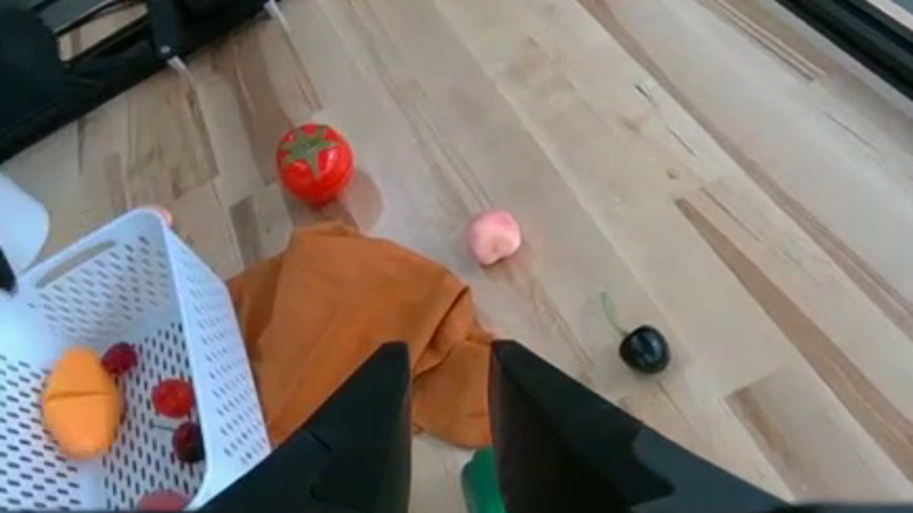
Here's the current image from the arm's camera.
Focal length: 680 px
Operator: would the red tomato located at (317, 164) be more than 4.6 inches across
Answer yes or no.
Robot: no
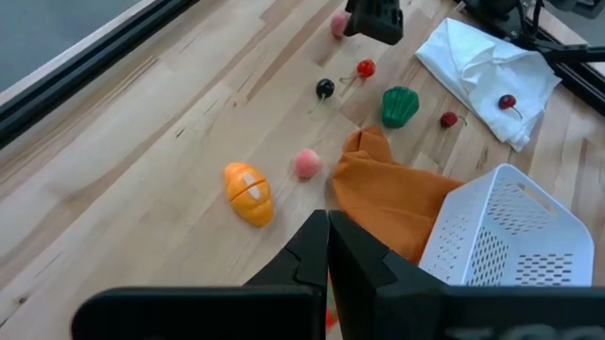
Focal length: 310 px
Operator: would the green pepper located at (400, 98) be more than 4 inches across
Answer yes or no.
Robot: no
